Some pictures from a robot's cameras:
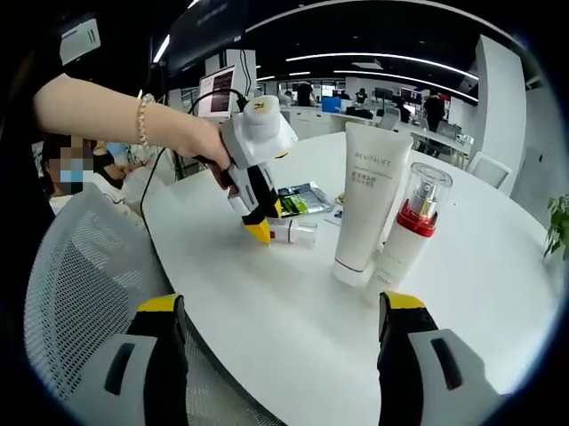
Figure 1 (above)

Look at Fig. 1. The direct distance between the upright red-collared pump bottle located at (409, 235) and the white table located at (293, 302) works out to 15.1 cm.
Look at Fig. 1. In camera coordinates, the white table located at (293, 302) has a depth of 21.0 cm.
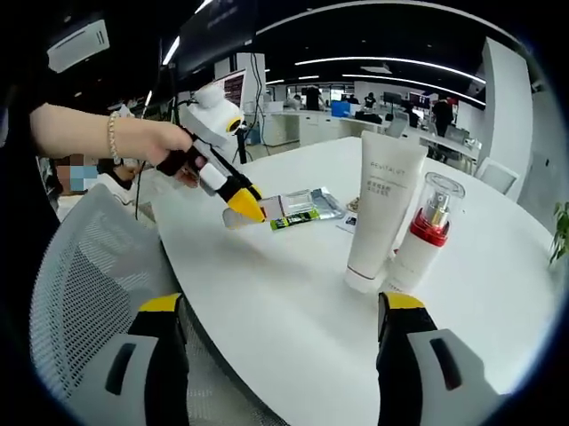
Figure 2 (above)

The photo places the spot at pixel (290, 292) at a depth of 22.9 cm.
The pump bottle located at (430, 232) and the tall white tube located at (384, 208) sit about 5.0 cm from each other.
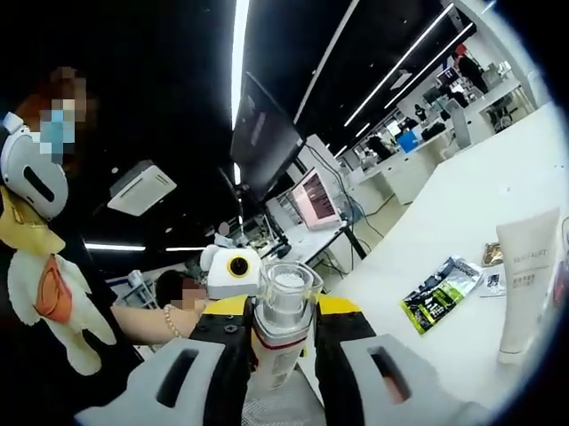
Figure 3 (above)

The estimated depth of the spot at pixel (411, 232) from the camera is 50.1 cm.
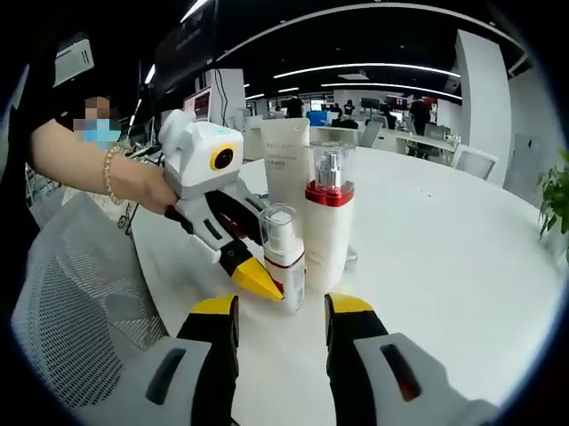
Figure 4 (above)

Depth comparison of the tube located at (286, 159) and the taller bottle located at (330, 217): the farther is the tube.
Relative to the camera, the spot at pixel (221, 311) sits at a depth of 8.5 cm.
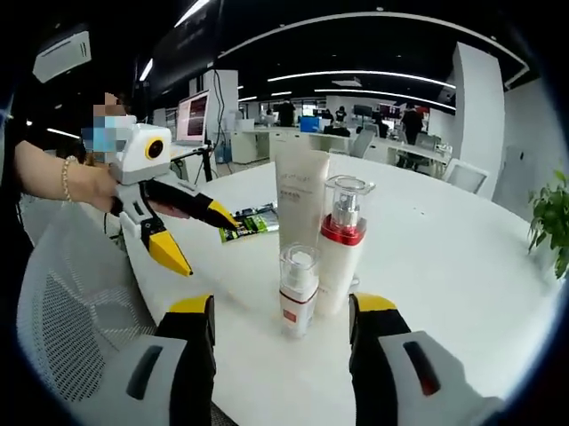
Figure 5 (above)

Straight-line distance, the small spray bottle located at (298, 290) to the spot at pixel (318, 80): 610.8 cm.
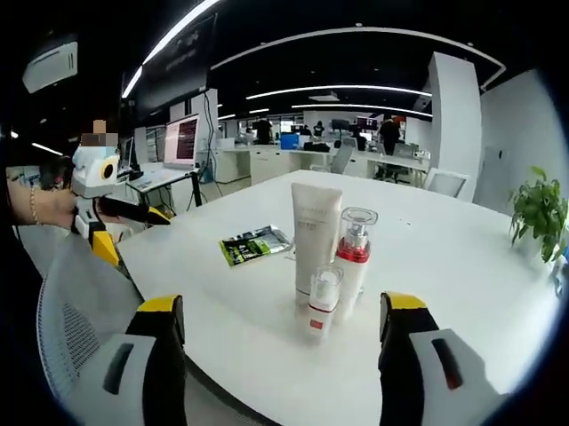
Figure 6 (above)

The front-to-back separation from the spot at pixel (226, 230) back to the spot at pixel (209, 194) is 271.1 cm.
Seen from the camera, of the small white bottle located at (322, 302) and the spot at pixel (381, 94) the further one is the spot at pixel (381, 94).
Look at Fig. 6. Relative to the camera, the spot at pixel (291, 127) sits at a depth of 496.5 cm.
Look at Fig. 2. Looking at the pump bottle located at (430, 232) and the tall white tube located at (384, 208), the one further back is the tall white tube.
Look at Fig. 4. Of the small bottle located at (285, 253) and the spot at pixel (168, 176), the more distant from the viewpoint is the spot at pixel (168, 176).
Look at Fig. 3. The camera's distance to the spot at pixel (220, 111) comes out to 231.8 cm.
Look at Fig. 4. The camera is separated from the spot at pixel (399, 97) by 344.6 cm.
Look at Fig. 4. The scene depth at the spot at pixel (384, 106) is 384.4 cm.
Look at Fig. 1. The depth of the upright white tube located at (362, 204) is 16.6 cm.
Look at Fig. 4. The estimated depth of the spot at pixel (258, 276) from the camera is 15.5 cm.
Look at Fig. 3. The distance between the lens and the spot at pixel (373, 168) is 357.7 cm.
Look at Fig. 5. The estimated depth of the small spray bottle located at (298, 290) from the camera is 14.2 cm.
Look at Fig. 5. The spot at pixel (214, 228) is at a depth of 39.8 cm.
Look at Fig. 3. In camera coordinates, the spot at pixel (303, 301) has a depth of 9.3 cm.
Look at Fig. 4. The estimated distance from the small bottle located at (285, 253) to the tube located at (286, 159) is 9.0 cm.
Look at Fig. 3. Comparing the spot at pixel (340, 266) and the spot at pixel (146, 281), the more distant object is the spot at pixel (146, 281).
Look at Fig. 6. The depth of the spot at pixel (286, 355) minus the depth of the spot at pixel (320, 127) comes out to -470.8 cm.
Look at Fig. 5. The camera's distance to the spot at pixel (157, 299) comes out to 22.1 cm.
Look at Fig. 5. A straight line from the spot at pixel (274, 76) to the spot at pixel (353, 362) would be 591.7 cm long.
